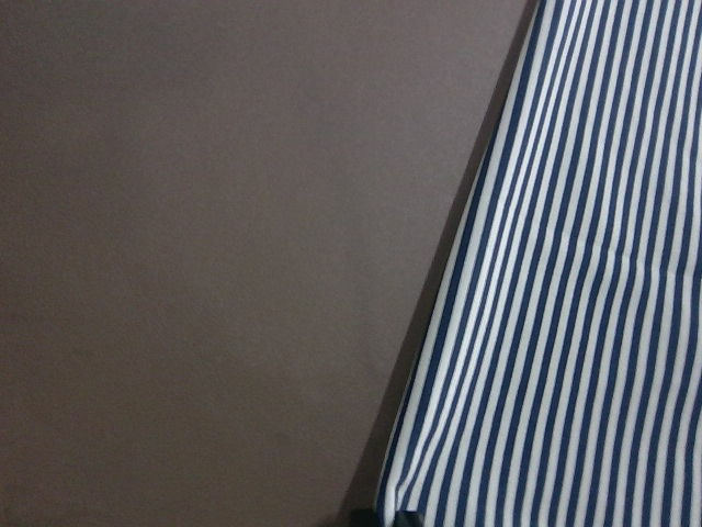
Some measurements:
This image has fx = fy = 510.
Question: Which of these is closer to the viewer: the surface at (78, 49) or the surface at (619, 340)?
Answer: the surface at (78, 49)

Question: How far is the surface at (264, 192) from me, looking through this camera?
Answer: 166 millimeters

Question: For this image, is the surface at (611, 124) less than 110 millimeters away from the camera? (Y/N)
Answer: N

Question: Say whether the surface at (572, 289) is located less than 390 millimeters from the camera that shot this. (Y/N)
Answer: Y

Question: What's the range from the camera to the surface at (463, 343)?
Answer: 172 millimeters

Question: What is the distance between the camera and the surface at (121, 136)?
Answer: 158 millimeters

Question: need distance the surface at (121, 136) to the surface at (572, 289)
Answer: 160 millimeters

